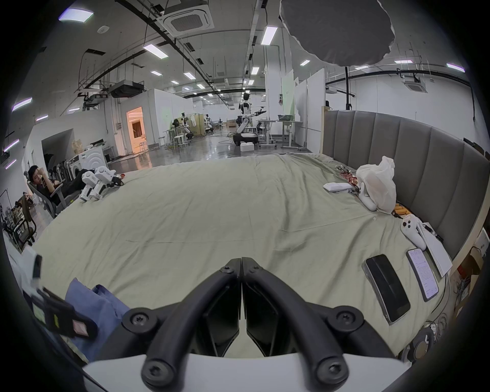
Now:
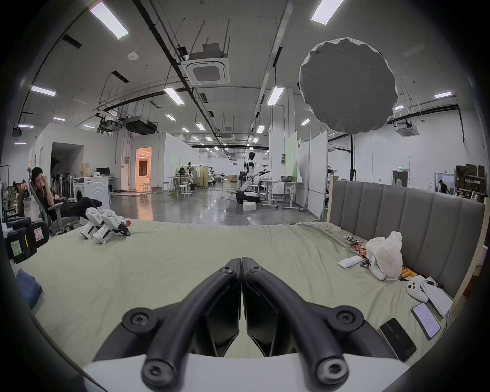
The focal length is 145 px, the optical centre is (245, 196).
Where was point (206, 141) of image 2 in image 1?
[198, 89]
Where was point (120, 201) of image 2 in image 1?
[119, 166]
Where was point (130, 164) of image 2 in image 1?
[123, 129]
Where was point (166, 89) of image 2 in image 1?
[146, 47]
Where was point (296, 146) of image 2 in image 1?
[293, 85]
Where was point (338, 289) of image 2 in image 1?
[318, 209]
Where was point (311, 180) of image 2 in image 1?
[309, 119]
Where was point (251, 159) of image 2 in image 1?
[246, 100]
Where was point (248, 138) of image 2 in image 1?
[243, 81]
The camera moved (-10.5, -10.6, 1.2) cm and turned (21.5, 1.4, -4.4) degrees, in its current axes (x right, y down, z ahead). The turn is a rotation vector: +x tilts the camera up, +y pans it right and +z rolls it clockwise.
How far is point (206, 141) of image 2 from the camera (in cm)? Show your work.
In image 1: (198, 89)
Lens distortion: too large to triangulate
Estimated depth ≈ 744.7 cm
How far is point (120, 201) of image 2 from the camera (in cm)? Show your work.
In image 1: (119, 166)
Lens distortion: too large to triangulate
Estimated depth ≈ 386.7 cm
